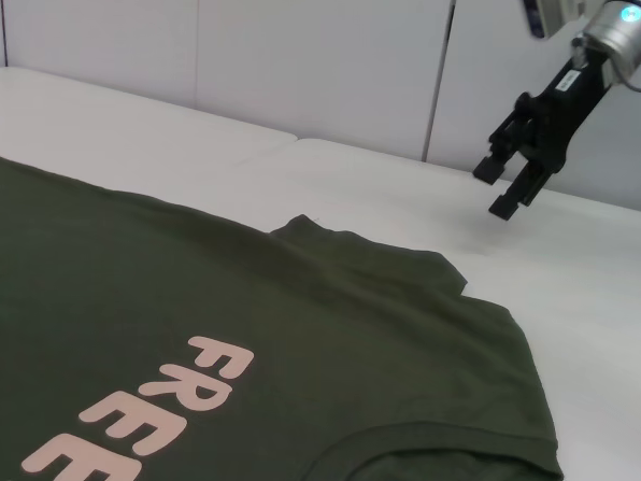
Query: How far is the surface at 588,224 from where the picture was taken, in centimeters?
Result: Its depth is about 73.7 cm.
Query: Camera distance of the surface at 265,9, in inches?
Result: The surface at 265,9 sits about 36.0 in away.
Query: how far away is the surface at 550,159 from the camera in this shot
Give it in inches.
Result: Looks like 23.5 in.
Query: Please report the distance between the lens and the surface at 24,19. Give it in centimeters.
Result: Roughly 108.4 cm.
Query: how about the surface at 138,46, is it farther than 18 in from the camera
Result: yes
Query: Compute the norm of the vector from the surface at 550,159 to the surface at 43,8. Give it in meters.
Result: Looks like 0.856 m.
